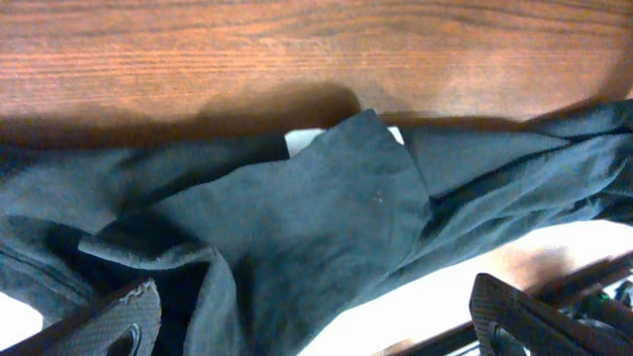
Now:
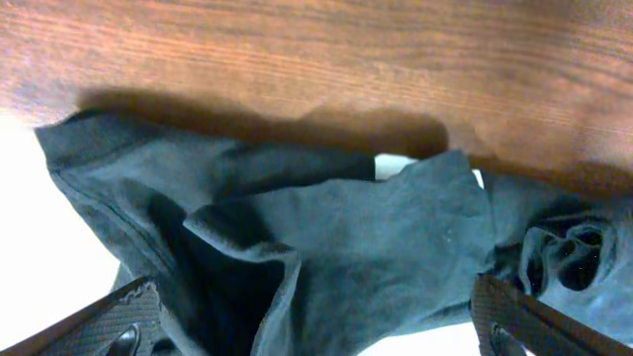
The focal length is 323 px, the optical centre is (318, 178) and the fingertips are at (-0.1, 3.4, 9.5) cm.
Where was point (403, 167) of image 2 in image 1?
[312, 139]
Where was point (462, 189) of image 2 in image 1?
[379, 148]
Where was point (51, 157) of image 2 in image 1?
out of view
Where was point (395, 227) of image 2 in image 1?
[324, 201]
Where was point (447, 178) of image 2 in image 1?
[362, 141]
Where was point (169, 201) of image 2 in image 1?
[70, 228]
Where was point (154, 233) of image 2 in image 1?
[61, 266]
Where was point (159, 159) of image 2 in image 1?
[41, 187]
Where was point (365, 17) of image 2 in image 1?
out of view
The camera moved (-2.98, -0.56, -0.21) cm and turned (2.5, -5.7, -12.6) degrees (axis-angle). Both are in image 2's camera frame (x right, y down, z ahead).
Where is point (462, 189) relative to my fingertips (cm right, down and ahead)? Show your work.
Match in image 1: (379, 148)
Lens distortion: small
Without the rotation = (379, 148) rotated by (-2.5, 5.7, 12.6) degrees = (416, 179)
Shift in x = 416 − 462 = -46 px
Pixels from centre = 416 − 318 = 98 px
Depth = (focal length × move right − pixels from centre × move ahead) ÷ shift = (323 × (-2.98) − 98 × (-0.21)) ÷ (-46) = (-962.54 − (-20.58)) ÷ (-46) = -941.96 ÷ (-46) = 20.5 cm
Right of the camera = (x − centre x) × depth ÷ focal length = (462 − 318) × 20.5 ÷ 323 = 9.1 cm
Down from the camera = (y − centre y) × depth ÷ focal length = (189 − 178) × 20.5 ÷ 323 = 0.7 cm
From the fingertips = (right, down, depth) − fingertips = (9.1, 0.7, 20.5) − (-0.1, 3.4, 9.5) = (9.2, -2.7, 11.0) cm
Between the fingers? no
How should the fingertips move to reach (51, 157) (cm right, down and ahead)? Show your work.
Match in image 1: out of view, so can't triangulate
Estimated depth ≈ 14.9 cm
Right of the camera ≈ -12.5 cm
Down from the camera ≈ -1.0 cm
From the fingertips = (right, down, depth) − fingertips = (-12.5, -1.0, 14.9) − (-0.1, 3.4, 9.5) = (-12.4, -4.4, 5.4) cm
Between the fingers? no
